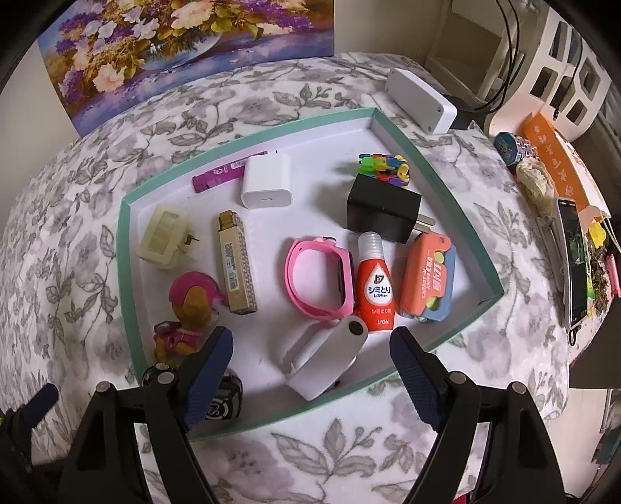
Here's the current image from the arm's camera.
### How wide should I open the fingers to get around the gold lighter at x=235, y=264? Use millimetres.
19 mm

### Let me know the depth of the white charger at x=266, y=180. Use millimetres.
181 mm

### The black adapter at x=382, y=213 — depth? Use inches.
6.1 in

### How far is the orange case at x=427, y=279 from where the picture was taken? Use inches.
6.2 in

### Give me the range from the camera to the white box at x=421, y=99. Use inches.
8.6 in

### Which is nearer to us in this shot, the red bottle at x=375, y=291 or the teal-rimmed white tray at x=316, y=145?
the red bottle

